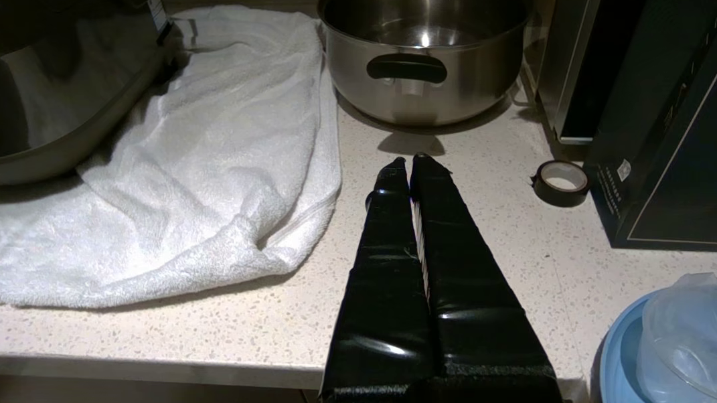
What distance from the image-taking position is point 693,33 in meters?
0.28

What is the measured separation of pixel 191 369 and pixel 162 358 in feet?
0.08

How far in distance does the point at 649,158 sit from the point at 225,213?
0.38 meters

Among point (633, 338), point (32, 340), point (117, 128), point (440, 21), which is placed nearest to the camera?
point (633, 338)

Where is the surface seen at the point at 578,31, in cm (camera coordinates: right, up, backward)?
(20.4, 15.8, -38.8)

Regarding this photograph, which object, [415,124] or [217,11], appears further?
[217,11]

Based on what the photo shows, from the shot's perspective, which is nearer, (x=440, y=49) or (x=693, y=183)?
(x=693, y=183)

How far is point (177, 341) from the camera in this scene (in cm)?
34.9

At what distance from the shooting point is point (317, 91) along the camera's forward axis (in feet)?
1.89

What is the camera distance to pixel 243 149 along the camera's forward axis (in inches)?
19.55

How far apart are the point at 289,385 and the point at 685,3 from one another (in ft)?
1.34

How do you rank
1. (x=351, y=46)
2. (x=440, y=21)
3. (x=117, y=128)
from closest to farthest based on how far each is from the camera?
(x=351, y=46), (x=117, y=128), (x=440, y=21)

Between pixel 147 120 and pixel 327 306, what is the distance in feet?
1.14

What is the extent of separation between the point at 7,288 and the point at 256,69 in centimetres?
38.5

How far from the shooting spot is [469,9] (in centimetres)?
59.1

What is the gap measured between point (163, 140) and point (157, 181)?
0.08 m

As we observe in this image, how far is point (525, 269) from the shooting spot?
1.226 ft

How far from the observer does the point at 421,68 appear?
1.256ft

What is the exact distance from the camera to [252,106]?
0.56 m

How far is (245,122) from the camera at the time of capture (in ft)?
1.75

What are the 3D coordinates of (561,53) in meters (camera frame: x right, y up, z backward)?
(0.211, 0.154, -0.437)

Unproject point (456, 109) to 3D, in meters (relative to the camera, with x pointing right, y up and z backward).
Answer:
(0.108, 0.103, -0.478)

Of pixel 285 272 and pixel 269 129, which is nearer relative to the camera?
pixel 285 272
